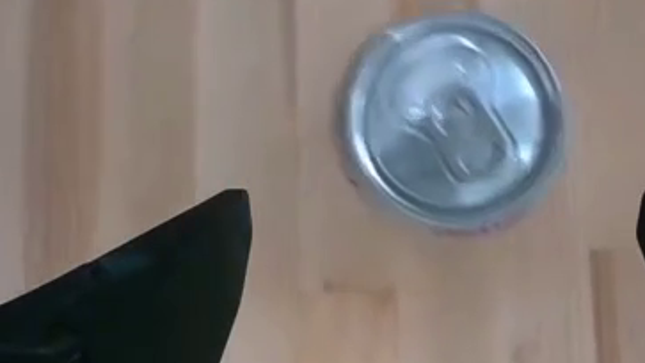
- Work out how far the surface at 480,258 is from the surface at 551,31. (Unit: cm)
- 11.1 centimetres
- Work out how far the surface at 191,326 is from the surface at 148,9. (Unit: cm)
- 22.2 centimetres
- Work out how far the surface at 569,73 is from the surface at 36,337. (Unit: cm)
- 24.6 centimetres
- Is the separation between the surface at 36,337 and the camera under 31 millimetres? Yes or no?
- no
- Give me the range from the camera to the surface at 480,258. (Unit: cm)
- 25.6 centimetres
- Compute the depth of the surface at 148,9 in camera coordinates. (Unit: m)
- 0.276 metres
